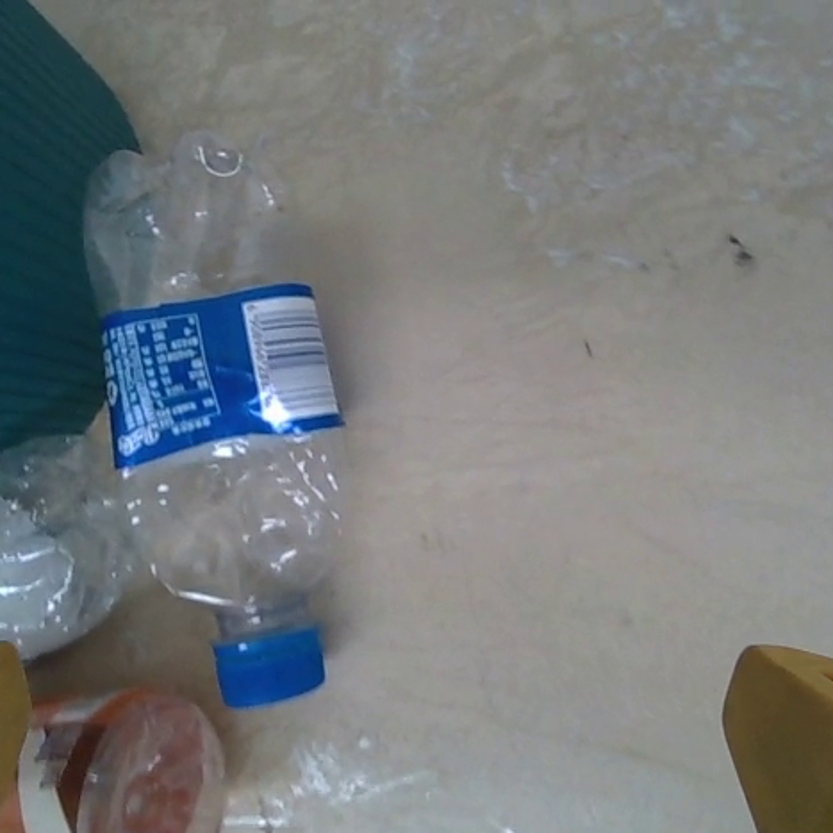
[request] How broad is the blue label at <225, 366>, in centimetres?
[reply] 3.7 cm
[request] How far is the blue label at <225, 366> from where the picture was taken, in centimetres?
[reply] 18.8 cm
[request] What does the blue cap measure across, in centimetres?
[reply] 1.9 cm
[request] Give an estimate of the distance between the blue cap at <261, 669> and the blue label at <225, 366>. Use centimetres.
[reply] 8.2 cm
